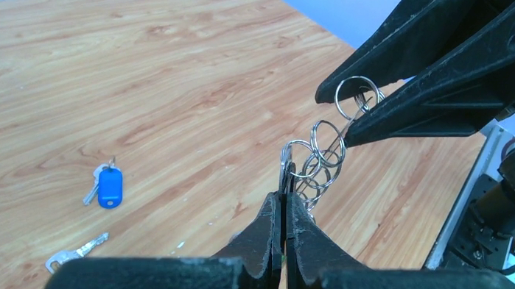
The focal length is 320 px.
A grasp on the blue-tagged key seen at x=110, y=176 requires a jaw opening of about 23 mm.
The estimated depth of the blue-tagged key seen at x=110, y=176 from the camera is 339 mm.
